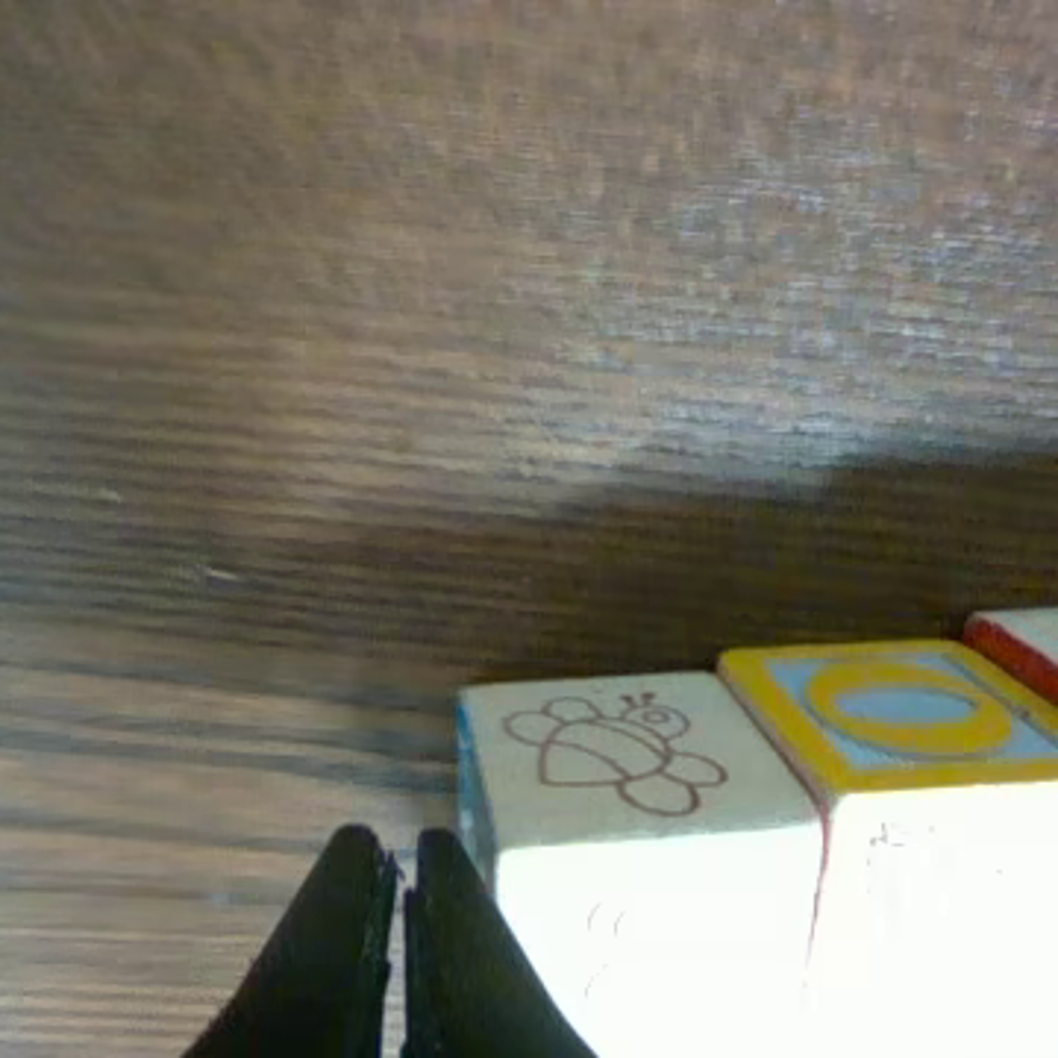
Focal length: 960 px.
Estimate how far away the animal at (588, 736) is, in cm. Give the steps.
Actual size: about 2.3 cm
Edges: (510, 715), (726, 774)
Apparent size = sqrt((726 - 510)^2 + (774 - 715)^2) = 224 px
Distance from the camera = focal length * actual size / apparent size = 960 * 2.3 / 224 = 9.9 cm
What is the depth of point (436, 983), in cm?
6.5
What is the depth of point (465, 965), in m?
0.07
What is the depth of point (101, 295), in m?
0.10
